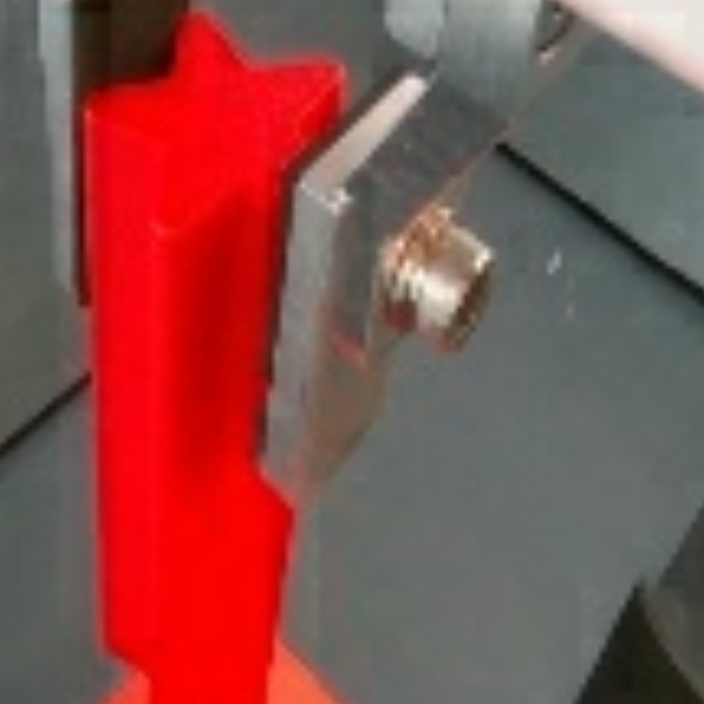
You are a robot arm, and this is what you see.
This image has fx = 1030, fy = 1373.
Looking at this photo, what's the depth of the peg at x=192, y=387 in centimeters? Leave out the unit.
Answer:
14.2
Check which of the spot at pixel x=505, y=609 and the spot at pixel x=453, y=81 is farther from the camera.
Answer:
spot at pixel x=505, y=609
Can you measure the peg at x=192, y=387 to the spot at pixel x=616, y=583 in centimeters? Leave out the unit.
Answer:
37.8
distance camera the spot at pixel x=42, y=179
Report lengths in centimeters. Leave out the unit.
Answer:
47.9
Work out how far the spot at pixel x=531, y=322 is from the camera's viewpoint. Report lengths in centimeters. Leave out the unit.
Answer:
57.7
